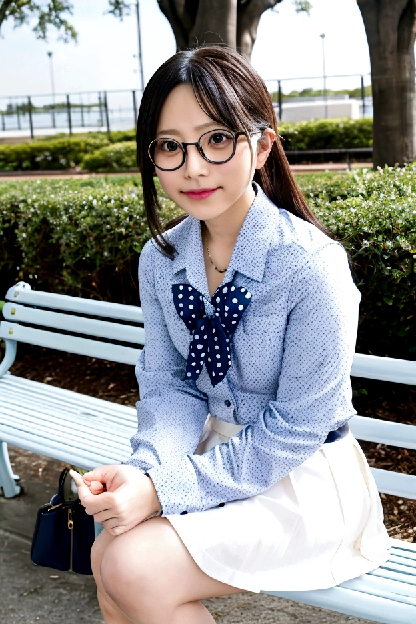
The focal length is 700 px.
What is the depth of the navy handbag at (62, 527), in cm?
220.7
